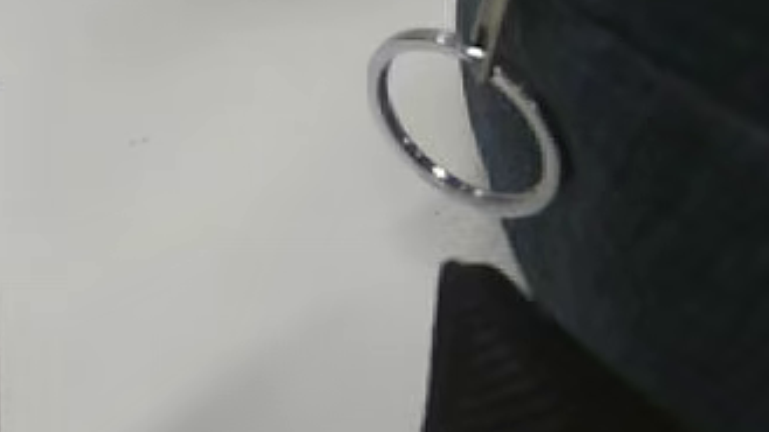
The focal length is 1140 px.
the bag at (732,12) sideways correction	Right by 4.9 cm
